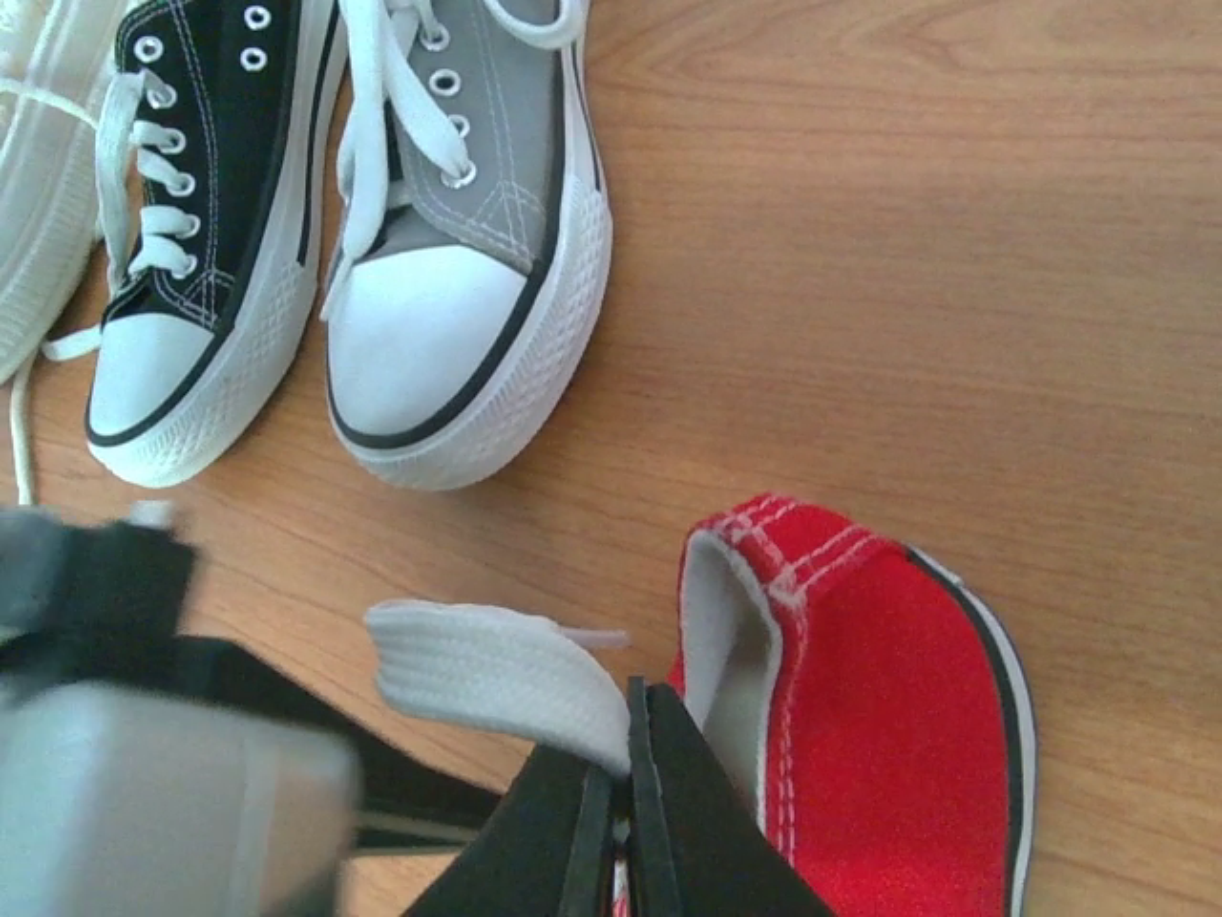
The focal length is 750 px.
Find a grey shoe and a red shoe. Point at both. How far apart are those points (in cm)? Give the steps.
Grey shoe: pixel (472, 258), depth ≈ 18.6 cm
Red shoe: pixel (850, 682), depth ≈ 11.2 cm
Difference in the image plane ≈ 10.9 cm
Depth difference = 18.6 - 11.2 = 7.4 cm
Straight-line distance = √(difference in the image plane² + depth difference²) = √(10.9² + 7.4²) = 13.2 cm
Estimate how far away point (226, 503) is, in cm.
27.2
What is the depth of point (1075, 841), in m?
0.14
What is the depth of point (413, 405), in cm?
18.4
